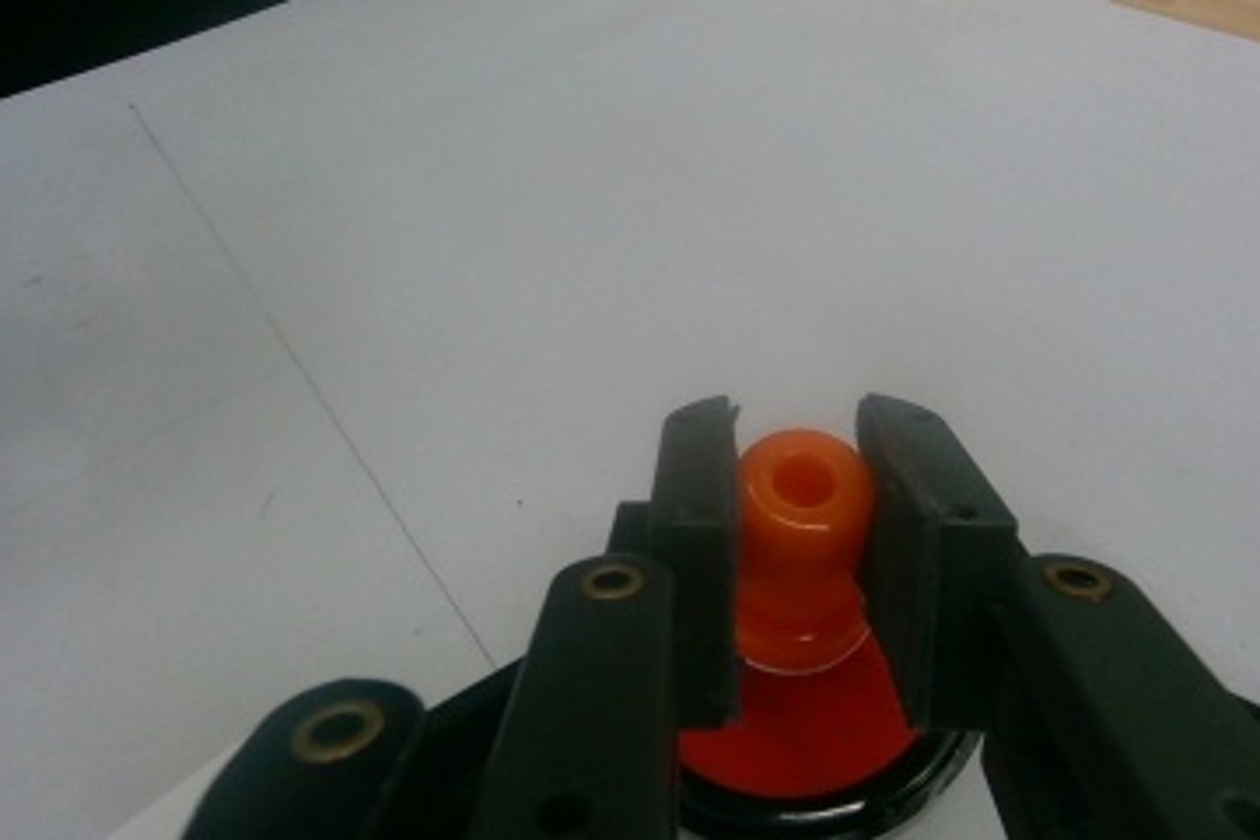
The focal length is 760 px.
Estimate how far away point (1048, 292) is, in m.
0.187
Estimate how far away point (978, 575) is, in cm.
7.4
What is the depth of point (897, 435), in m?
0.092
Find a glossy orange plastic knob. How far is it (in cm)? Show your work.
Location: (806, 477)
Endpoints: (801, 670), (810, 432)
Size in pixels = sqrt((810 - 801)^2 + (670 - 432)^2) = 238 px
Physical size: about 3.1 cm
Depth = focal length * physical size / size in pixels = 760 * 3.1 / 238 = 9.9 cm
